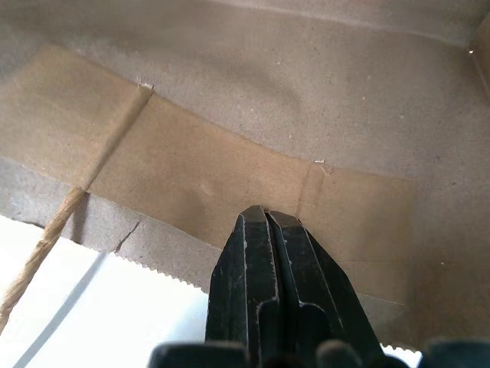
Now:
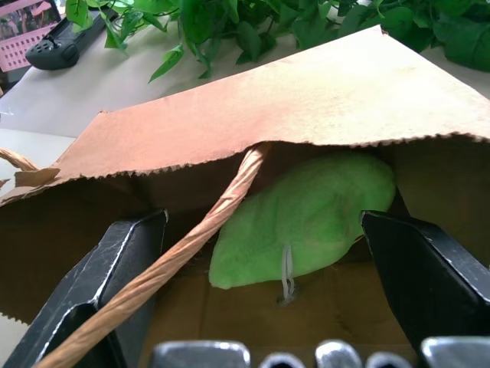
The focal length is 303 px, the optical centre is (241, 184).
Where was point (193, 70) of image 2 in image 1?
out of view
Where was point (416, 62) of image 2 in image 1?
out of view
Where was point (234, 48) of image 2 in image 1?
out of view
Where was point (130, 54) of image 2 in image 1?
out of view
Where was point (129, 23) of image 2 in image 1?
out of view
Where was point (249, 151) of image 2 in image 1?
moved
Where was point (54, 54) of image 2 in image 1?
out of view
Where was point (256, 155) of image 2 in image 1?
moved
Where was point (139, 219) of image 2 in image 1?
on the gripper
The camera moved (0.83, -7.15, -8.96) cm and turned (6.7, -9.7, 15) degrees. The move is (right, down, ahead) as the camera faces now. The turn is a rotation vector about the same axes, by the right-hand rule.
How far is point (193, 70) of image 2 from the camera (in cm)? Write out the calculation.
In image 1: out of view, so can't triangulate
Estimated depth ≈ 38.3 cm
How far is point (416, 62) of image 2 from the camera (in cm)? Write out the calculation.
In image 1: out of view, so can't triangulate
Estimated depth ≈ 11.6 cm
